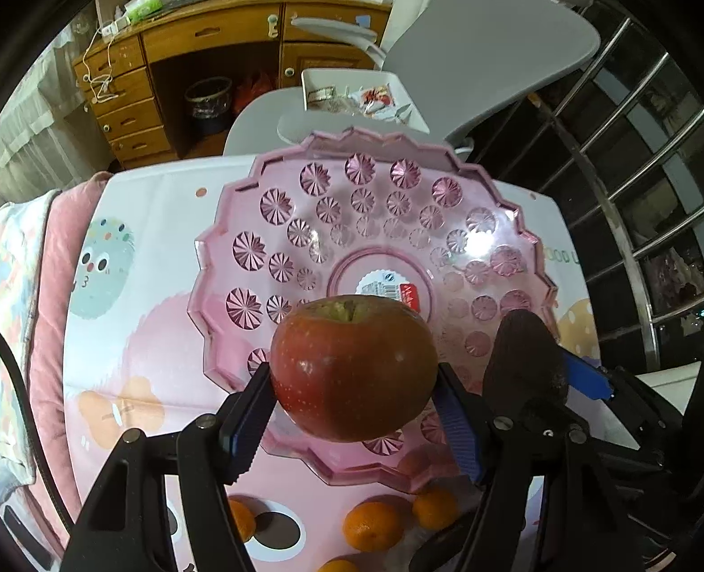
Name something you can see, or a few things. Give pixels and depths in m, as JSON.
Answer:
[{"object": "red apple", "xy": [353, 370], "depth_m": 0.078}, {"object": "pink fruit bowl", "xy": [281, 267], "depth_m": 0.210}]

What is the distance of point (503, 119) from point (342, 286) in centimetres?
69.5

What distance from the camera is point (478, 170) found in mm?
224

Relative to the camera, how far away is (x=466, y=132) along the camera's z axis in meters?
0.373

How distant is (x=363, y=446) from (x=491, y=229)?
8.24 inches

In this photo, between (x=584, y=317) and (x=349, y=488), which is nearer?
(x=349, y=488)

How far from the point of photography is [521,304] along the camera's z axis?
0.658 ft

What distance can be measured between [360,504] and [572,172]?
643mm

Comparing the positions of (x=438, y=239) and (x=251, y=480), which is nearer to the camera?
(x=251, y=480)

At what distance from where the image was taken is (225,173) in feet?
0.844

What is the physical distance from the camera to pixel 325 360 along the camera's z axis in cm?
7.9

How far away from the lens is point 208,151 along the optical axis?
1044mm

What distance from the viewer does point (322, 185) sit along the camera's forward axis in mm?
227

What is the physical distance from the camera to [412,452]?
13.8cm

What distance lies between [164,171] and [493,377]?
0.365 metres

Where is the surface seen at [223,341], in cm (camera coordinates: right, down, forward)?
(-7.5, 3.2, 14.7)

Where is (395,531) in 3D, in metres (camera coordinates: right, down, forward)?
(0.032, 0.178, 0.139)

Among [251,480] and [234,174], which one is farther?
[234,174]
